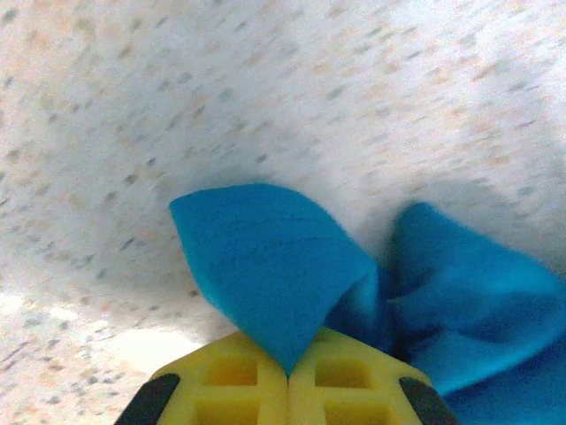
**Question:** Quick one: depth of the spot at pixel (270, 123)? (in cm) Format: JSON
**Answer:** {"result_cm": 9.8}

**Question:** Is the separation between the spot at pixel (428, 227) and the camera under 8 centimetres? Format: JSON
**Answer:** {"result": false}

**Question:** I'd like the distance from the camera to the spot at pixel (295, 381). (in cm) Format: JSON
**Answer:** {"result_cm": 6.1}

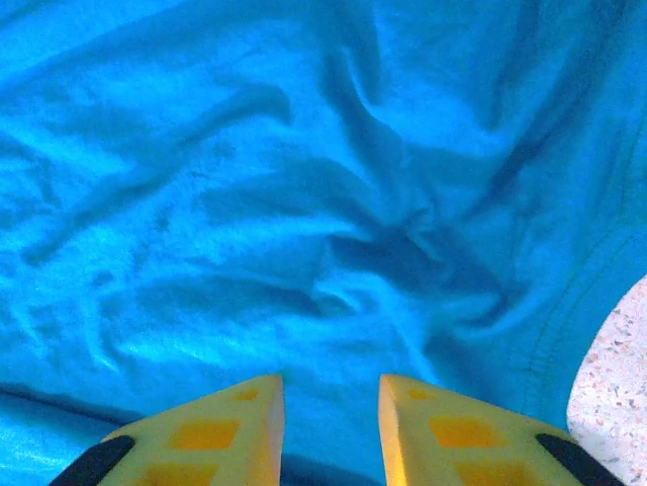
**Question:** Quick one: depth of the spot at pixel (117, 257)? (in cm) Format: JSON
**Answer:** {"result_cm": 17.2}

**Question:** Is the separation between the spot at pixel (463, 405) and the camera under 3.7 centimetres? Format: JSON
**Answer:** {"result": false}

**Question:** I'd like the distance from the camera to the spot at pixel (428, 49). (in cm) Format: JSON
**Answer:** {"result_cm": 13.9}

